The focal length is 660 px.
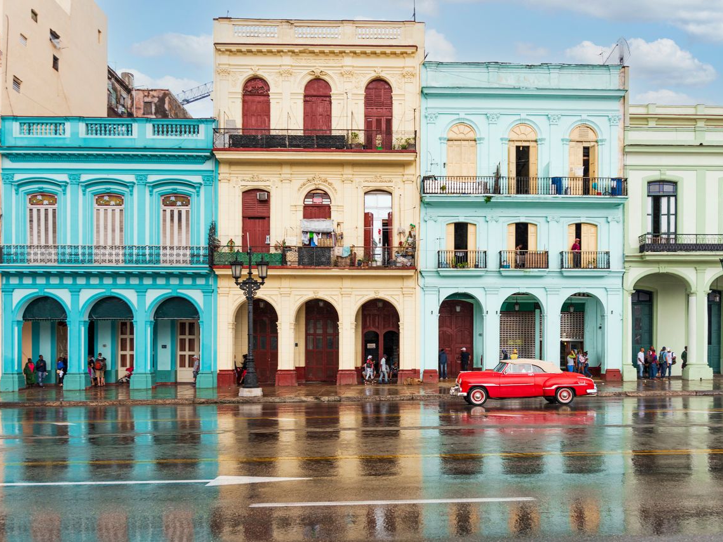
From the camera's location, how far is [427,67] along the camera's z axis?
2813cm

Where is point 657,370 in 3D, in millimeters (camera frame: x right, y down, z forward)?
(12987, 4389, 28964)

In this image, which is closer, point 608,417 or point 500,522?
point 500,522

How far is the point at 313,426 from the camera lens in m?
17.0

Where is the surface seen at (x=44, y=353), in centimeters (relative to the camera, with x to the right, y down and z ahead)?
(-1357, 352, 2853)

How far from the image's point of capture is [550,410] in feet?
63.8

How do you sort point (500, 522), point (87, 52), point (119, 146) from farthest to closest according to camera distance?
point (87, 52)
point (119, 146)
point (500, 522)

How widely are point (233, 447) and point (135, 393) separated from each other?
12.5 m

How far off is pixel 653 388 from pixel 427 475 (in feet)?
56.9

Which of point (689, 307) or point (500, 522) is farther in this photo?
point (689, 307)

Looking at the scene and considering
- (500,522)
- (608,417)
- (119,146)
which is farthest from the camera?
(119,146)

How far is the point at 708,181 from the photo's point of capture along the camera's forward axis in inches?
1129

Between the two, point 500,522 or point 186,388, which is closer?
point 500,522

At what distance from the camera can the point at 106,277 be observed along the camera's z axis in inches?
1055

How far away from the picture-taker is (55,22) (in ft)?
99.9

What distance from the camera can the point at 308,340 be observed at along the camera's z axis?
29.2 meters

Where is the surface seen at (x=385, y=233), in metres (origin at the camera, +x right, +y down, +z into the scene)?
(1.02, -1.57, 28.04)

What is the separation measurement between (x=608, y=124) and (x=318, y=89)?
1254cm

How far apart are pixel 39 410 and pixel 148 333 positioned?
19.1ft

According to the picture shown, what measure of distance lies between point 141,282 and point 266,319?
5.48 m

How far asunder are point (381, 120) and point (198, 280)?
10146 mm

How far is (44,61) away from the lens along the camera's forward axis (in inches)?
1163

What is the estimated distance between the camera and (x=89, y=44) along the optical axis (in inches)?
1326
